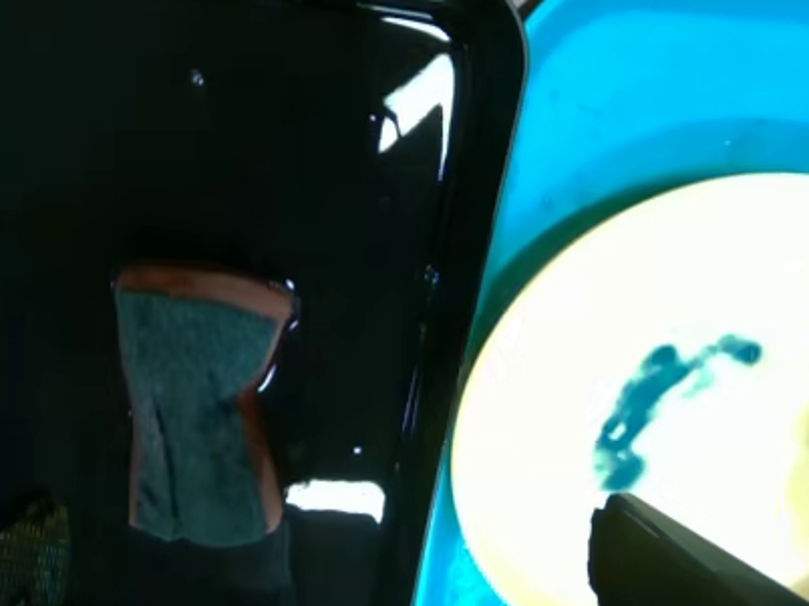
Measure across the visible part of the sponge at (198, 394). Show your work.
True size ≈ 9.4 cm
Opposite edges: (189, 542), (206, 271)
Apparent size = √((206 - 189)² + (542 - 271)²) = 272 px
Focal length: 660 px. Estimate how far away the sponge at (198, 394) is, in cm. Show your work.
Depth = focal length × true size / apparent size = 660 × 9.4 / 272 = 22.8 cm
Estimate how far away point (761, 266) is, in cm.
21.9
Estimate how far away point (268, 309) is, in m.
0.209
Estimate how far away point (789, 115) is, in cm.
21.2
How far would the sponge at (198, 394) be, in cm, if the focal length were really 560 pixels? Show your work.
Depth = focal length × true size / apparent size = 560 × 9.4 / 272 = 19.4 cm
